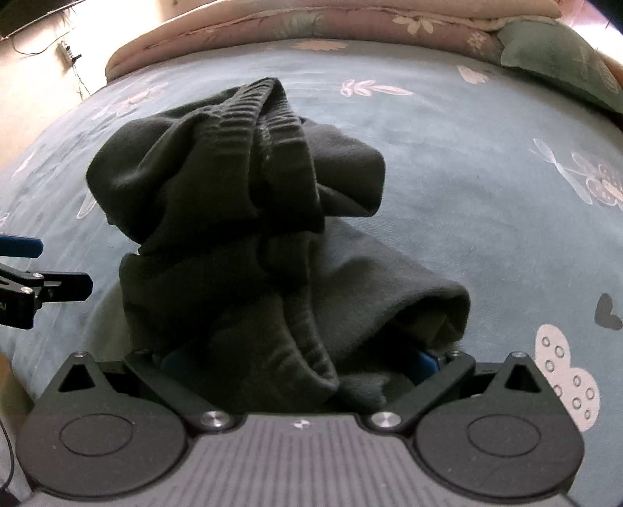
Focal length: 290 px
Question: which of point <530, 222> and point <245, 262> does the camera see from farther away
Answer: point <530, 222>

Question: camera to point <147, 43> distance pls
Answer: about 84.0 cm

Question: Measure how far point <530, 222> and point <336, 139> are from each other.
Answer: about 19.5 cm

